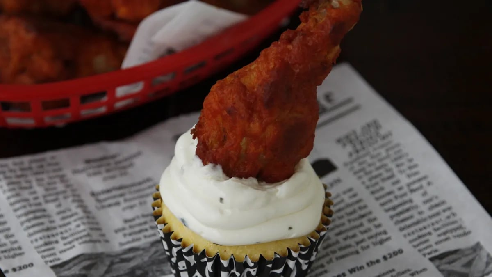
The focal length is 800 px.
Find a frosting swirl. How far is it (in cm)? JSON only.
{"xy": [239, 200], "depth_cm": 29.4}
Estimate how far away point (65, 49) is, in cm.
37.7
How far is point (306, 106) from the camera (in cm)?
29.3
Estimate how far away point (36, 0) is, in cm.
39.1
